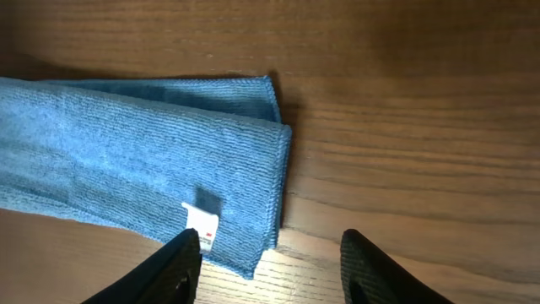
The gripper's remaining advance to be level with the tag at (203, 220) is 2.7 in.
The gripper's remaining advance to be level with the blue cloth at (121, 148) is 3.6 in.
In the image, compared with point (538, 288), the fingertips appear higher.
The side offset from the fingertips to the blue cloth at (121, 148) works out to 3.8 in left.
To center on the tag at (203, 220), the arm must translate left.
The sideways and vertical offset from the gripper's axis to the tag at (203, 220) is 1.6 in left and 1.7 in down.
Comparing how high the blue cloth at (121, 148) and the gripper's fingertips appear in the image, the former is higher.
